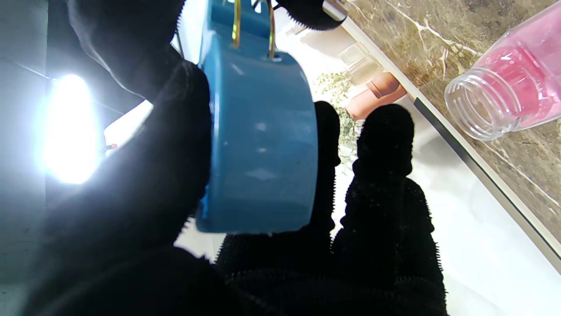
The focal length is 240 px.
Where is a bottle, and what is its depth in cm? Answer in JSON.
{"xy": [508, 92], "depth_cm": 13.7}
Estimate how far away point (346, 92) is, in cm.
70.6
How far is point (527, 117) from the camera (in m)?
0.141
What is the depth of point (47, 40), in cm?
253.8
